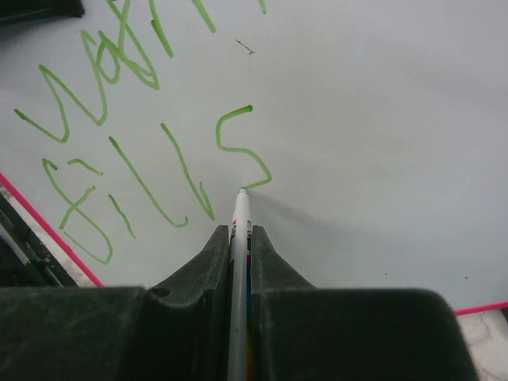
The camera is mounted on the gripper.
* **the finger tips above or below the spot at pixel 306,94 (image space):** below
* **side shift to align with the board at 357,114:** 2.3 in to the right
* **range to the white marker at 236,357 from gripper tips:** 2.8 in
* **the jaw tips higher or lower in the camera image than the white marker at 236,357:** higher
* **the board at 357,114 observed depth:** 6.3 in
